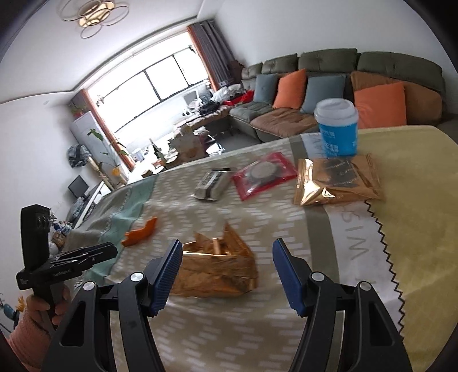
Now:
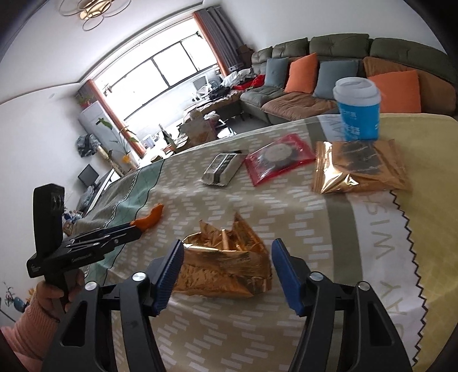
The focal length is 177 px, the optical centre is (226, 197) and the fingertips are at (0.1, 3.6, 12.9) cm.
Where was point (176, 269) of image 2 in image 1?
[175, 268]
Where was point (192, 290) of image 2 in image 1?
[188, 292]
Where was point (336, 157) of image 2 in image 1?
[317, 173]
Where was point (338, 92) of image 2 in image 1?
[318, 114]
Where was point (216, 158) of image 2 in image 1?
[207, 175]
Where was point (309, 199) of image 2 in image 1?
[290, 210]
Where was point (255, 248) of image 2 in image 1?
[243, 253]
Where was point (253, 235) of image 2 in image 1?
[240, 242]
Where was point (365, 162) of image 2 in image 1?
[341, 177]
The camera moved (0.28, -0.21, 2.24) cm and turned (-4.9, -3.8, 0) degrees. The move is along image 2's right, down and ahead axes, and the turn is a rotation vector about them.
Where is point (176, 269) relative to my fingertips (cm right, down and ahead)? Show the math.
Match in image 1: (175, 268)
Lens distortion: too large to triangulate
Depth: about 9.6 cm
Right of the camera: about -3.0 cm
Down from the camera: about 4.3 cm
From the fingertips = (right, down, depth) - fingertips = (-3.0, 4.3, 9.6) - (0.1, 3.6, 12.9) = (-3.1, 0.7, -3.3) cm
Would the fingertips close on that exact spot? maybe
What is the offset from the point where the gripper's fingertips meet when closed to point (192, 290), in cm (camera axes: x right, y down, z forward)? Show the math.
Match in image 1: (188, 292)
Lens distortion: too large to triangulate
Depth: about 12.1 cm
Right of the camera: about -2.6 cm
Down from the camera: about 7.2 cm
From the fingertips = (right, down, depth) - fingertips = (-2.6, 7.2, 12.1) - (0.1, 3.6, 12.9) = (-2.7, 3.6, -0.8) cm
Would the fingertips close on that exact spot? no
